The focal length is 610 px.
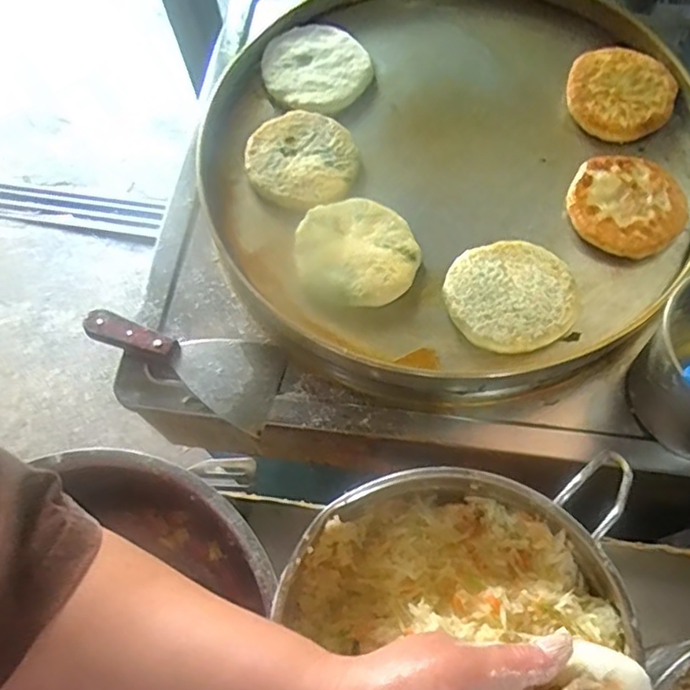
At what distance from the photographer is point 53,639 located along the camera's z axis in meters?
0.269

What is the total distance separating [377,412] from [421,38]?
0.447 m

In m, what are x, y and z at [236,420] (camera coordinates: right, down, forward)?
(-0.105, 0.075, 0.588)

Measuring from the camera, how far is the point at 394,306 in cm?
59.9

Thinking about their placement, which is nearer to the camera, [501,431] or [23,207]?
[501,431]

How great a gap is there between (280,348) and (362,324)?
0.303 feet

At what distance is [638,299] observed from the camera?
59.1 cm

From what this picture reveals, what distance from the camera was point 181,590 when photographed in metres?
0.294

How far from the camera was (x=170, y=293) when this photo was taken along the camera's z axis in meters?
0.665

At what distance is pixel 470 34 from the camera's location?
0.740m

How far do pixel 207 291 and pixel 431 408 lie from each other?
0.888 feet

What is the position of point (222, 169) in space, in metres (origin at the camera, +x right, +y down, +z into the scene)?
(-0.129, -0.181, 0.676)

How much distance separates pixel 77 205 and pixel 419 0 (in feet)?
3.703

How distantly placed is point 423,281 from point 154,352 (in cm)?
27.6

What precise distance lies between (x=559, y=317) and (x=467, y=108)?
0.913ft

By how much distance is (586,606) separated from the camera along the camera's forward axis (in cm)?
33.6

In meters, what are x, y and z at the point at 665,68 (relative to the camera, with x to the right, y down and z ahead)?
(0.345, -0.293, 0.684)

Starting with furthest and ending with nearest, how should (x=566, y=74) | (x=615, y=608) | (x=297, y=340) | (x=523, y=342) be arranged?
(x=566, y=74), (x=297, y=340), (x=523, y=342), (x=615, y=608)

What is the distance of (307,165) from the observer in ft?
2.177

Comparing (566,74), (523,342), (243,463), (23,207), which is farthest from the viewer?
(23,207)

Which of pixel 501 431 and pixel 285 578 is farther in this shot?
pixel 501 431

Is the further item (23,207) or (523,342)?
(23,207)

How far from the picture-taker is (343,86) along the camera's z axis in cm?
71.1
